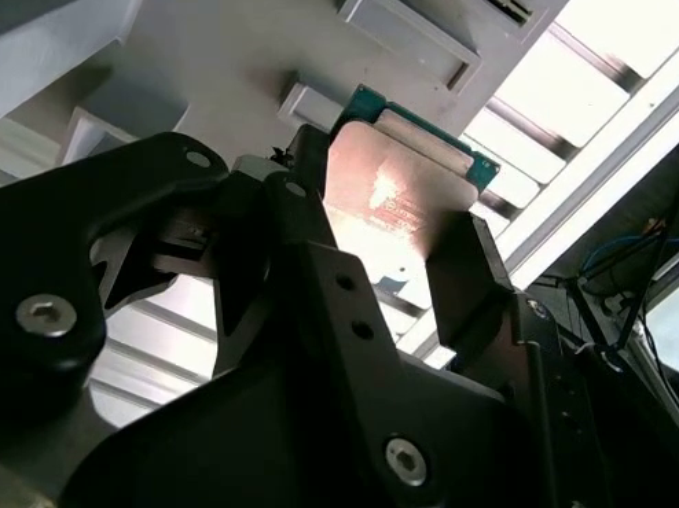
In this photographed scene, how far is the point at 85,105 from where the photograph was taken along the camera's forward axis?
199 mm

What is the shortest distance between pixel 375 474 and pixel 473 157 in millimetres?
98

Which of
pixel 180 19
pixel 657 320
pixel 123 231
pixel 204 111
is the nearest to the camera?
pixel 123 231

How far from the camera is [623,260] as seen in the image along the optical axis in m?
1.238

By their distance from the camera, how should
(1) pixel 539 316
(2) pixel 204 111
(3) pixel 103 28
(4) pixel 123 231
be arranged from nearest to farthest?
(4) pixel 123 231 → (1) pixel 539 316 → (3) pixel 103 28 → (2) pixel 204 111

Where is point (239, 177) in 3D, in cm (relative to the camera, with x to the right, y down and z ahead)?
(-2.1, -1.6, 11.5)

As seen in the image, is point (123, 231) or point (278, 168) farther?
point (278, 168)

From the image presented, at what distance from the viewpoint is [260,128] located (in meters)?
0.240

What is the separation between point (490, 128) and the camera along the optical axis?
0.245 m

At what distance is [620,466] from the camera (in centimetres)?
9.4

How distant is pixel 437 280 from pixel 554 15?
133 millimetres

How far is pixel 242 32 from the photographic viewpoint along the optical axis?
0.710 ft

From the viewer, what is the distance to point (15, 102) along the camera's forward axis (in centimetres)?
15.0

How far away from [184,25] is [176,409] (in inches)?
7.48

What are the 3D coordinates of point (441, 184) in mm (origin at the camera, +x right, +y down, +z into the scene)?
(27, -18, 142)

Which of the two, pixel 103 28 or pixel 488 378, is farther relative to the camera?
pixel 103 28

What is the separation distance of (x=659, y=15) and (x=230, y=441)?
23.9 centimetres

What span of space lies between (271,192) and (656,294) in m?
1.316

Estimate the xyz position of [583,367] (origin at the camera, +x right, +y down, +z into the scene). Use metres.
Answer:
(0.048, 0.022, 0.107)

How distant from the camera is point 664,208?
122.0 centimetres

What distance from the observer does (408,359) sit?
0.088 metres

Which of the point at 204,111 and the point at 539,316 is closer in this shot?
the point at 539,316

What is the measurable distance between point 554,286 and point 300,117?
1130 mm
